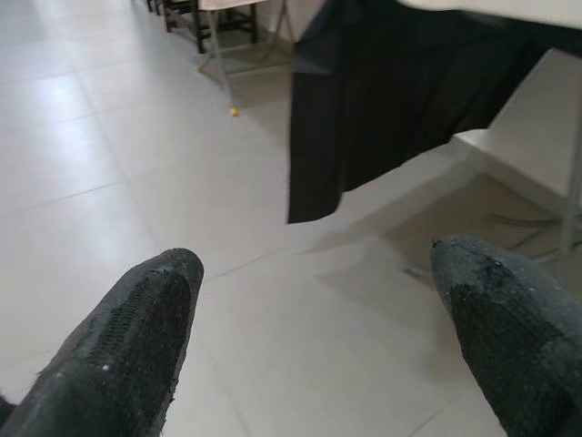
Q: Would pixel 460,321 be farther from the viewpoint than pixel 341,286?
A: no
Q: How far does pixel 178,261 lie from the point of view of this shot (inches)?
A: 3.3
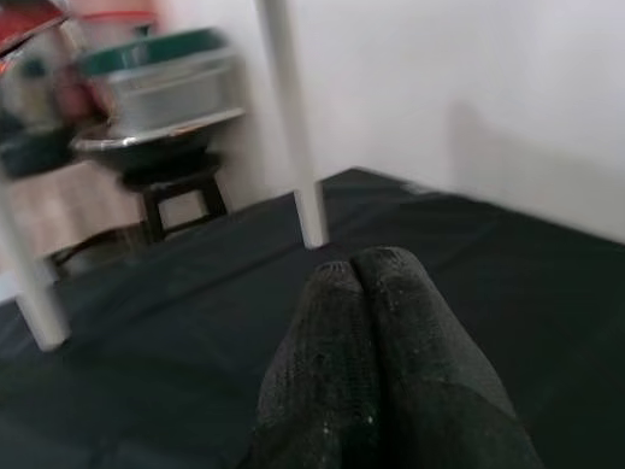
Q: Would pixel 355,377 be farther from the viewpoint than pixel 169,447?
A: no
Q: How far does pixel 459,335 lie from the point of view of this shot (inches)?
A: 2.7
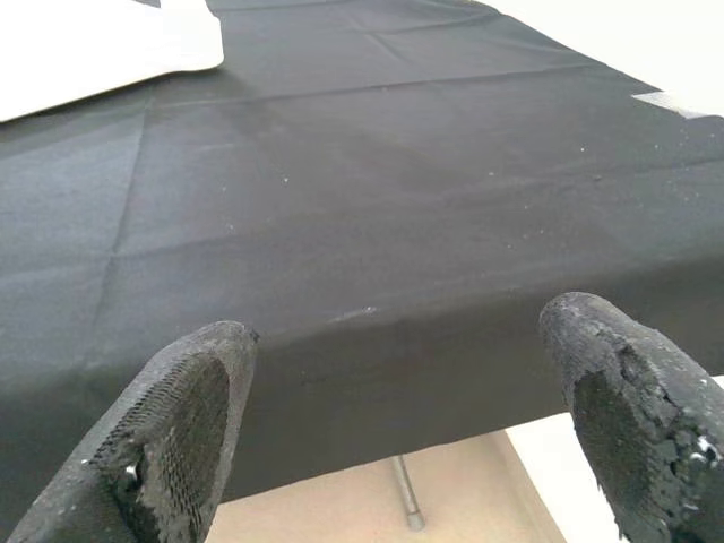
Q: Would pixel 93,111 be farther from the viewpoint than pixel 35,242?
A: yes
Q: How far does pixel 464,83 lie from the point of view of this shot (inches)?
A: 17.0
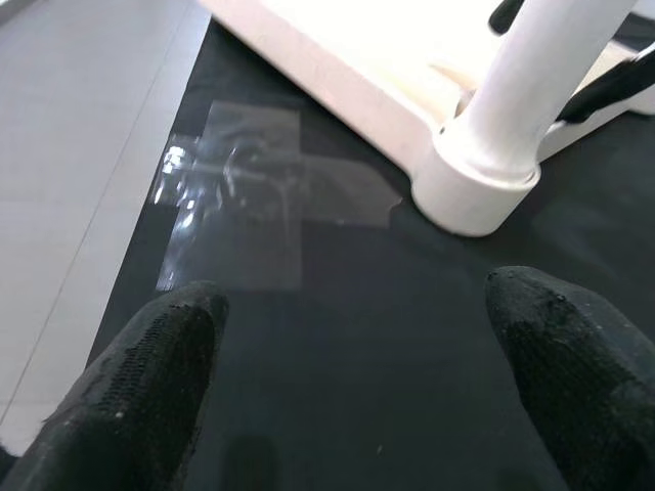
Q: Would pixel 146,457 be farther from the viewpoint than pixel 288,355?
A: no
Q: How far does pixel 382,146 lie from the point of view of this shot (inches)?
A: 10.6
